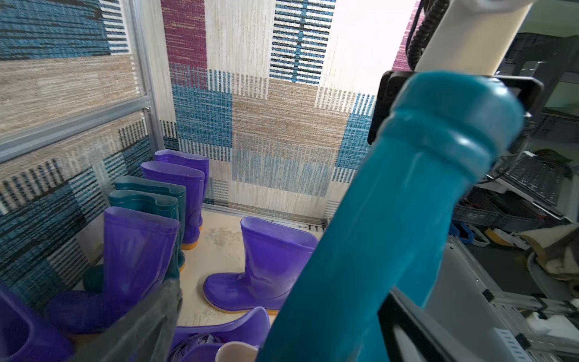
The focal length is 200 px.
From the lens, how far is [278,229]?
442mm

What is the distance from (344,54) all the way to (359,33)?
0.060m

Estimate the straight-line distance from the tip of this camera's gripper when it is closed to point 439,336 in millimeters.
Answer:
60

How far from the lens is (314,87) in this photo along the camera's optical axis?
2.107ft

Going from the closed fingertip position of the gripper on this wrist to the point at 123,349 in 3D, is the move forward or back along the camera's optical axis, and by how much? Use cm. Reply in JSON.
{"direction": "back", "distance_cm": 3.7}

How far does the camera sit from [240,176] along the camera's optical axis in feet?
2.773

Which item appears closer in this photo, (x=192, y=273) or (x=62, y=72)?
(x=62, y=72)

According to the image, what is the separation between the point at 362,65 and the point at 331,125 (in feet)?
0.614

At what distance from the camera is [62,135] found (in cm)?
44.4

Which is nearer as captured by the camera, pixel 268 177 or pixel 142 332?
pixel 142 332

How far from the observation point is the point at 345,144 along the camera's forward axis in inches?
28.50

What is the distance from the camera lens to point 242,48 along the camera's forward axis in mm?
611

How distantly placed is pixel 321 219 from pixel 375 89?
1.726 ft

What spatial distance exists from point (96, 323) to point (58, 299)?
110 mm

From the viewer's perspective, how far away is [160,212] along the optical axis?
46.8 centimetres

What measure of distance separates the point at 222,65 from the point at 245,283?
2.026 ft

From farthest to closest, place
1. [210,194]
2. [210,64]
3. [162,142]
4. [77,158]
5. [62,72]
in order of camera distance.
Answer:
[210,194]
[162,142]
[210,64]
[77,158]
[62,72]

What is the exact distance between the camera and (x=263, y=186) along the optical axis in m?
0.857

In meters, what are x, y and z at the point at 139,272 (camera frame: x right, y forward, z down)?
(-0.285, 0.412, 0.184)

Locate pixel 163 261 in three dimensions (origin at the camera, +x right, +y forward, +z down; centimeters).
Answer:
(-24.6, 42.8, 17.0)

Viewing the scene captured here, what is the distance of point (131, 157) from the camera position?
0.702m

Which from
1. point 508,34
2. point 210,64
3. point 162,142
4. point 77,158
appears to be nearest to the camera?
point 508,34

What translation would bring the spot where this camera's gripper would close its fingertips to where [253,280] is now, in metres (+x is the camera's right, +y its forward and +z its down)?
(-0.069, 0.430, 0.203)

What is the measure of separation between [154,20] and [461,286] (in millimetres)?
1287

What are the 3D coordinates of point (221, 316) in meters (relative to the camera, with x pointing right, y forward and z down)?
(-0.152, 0.528, 0.344)

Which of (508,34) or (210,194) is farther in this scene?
(210,194)

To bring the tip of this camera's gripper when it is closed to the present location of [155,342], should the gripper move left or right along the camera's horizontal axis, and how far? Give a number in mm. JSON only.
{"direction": "left", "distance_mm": 48}
